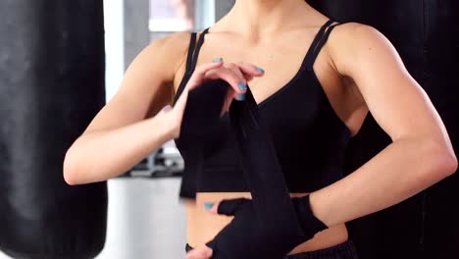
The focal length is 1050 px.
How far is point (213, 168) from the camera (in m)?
1.71
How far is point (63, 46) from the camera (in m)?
2.18
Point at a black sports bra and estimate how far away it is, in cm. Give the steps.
Position in the image: (287, 130)
Edge pixels: (183, 172), (334, 113)
Apparent size = sqrt((334 - 183)^2 + (172 - 113)^2) = 162 px
Real size ≈ 26.0 cm
Distance from the camera = focal length * real size / apparent size = 1050 * 26.0 / 162 = 168.5 cm
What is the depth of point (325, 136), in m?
1.70
